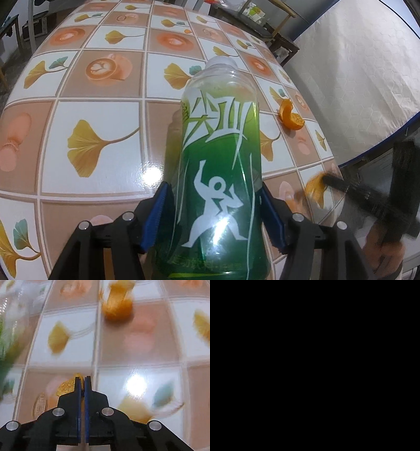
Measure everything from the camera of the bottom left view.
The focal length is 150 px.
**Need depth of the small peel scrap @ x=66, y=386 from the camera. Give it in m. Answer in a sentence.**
From the viewpoint of this photo, the small peel scrap @ x=66, y=386 is 0.169 metres away.

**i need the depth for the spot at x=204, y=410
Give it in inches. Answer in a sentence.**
The depth of the spot at x=204, y=410 is 5.1 inches.

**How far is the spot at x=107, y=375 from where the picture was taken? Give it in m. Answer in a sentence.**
The camera sees the spot at x=107, y=375 at a depth of 0.165 metres.

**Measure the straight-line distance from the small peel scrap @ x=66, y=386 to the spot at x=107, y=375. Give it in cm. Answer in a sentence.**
The spot at x=107, y=375 lies at a distance from the small peel scrap @ x=66, y=386 of about 4.9 centimetres.

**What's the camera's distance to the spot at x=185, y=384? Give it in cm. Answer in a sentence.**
The z-distance from the camera to the spot at x=185, y=384 is 14.3 centimetres.

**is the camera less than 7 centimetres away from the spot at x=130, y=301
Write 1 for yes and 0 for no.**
0

